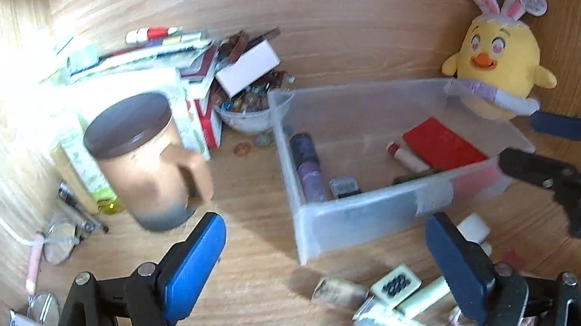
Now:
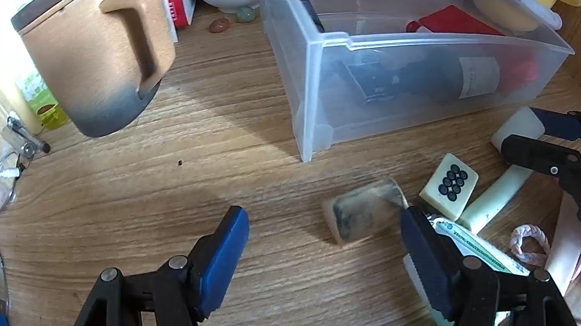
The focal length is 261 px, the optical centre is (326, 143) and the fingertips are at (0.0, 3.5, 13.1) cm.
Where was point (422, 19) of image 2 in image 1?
[405, 134]
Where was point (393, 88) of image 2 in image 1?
[363, 217]
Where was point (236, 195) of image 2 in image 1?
[256, 284]
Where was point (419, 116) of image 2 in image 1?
[383, 232]
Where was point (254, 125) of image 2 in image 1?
[269, 238]
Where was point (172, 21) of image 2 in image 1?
[205, 144]
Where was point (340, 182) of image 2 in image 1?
[325, 277]
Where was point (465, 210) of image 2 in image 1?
[403, 301]
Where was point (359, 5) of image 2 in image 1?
[353, 130]
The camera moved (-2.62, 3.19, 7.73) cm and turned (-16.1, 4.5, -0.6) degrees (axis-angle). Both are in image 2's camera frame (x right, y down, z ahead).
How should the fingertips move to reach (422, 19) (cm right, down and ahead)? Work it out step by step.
Match in image 1: (405, 134)
Lens distortion: too large to triangulate
Depth ≈ 25.2 cm
Right of the camera ≈ 10.7 cm
Down from the camera ≈ -13.9 cm
Offset = (right, down, depth) - fingertips = (10.7, -13.9, 25.2) - (0.0, 3.5, 13.1) = (10.7, -17.4, 12.1) cm
Is that point where the fingertips would close? no
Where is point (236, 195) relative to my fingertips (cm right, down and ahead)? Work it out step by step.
Match in image 1: (256, 284)
Lens distortion: too large to triangulate
Depth ≈ 12.9 cm
Right of the camera ≈ -4.7 cm
Down from the camera ≈ 2.7 cm
Offset = (right, down, depth) - fingertips = (-4.7, 2.7, 12.9) - (0.0, 3.5, 13.1) = (-4.7, -0.8, -0.2) cm
Is that point where the fingertips would close? maybe
